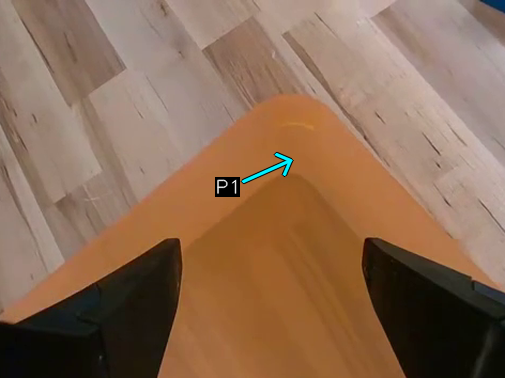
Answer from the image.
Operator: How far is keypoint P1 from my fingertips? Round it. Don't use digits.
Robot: four inches
